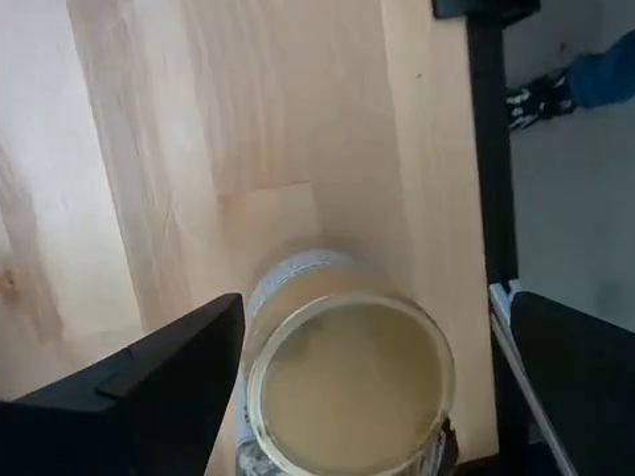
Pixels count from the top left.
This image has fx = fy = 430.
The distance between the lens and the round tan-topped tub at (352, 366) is eleven centimetres.
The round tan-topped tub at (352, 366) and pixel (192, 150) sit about fourteen centimetres from each other.
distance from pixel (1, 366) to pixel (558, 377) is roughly twenty-three centimetres
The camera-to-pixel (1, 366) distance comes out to twenty centimetres.
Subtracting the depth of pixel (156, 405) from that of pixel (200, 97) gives thirteen centimetres.
